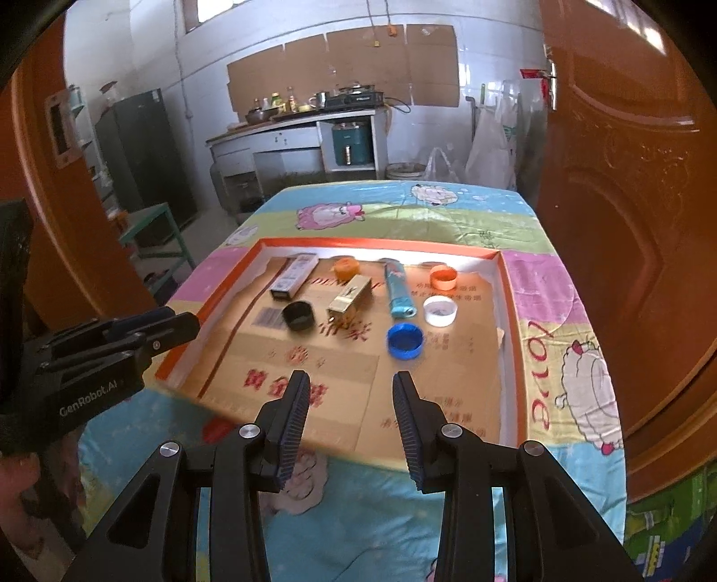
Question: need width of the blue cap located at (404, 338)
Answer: about 0.030 m

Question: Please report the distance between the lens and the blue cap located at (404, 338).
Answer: about 0.224 m

